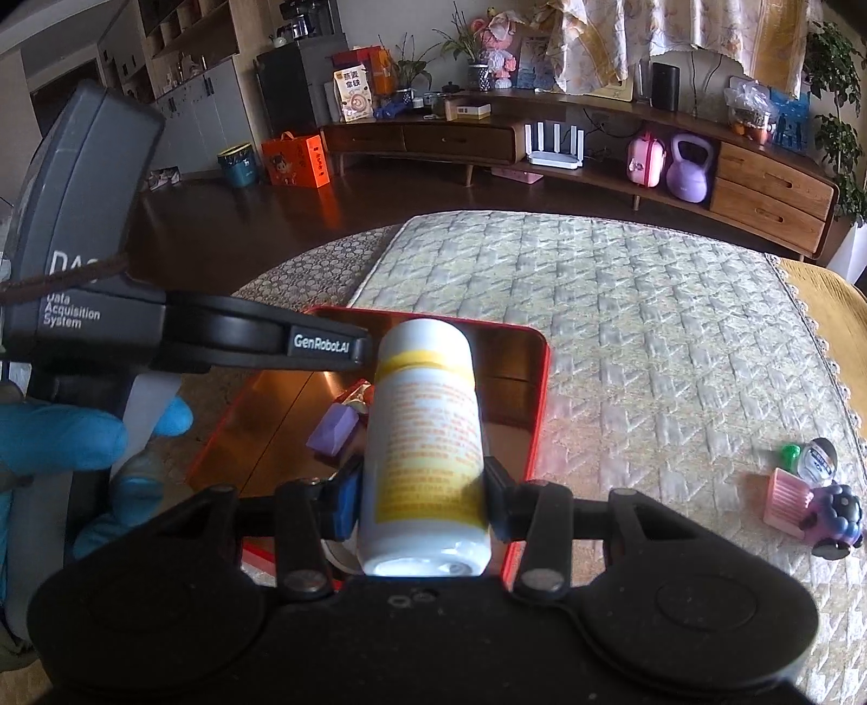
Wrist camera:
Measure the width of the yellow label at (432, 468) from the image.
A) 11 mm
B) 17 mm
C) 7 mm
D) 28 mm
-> D)
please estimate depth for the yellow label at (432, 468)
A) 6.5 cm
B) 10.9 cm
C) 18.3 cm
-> B)
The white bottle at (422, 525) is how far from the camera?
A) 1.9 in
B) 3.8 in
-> B)
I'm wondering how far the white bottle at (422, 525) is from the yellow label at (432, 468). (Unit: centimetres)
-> 1.7 cm
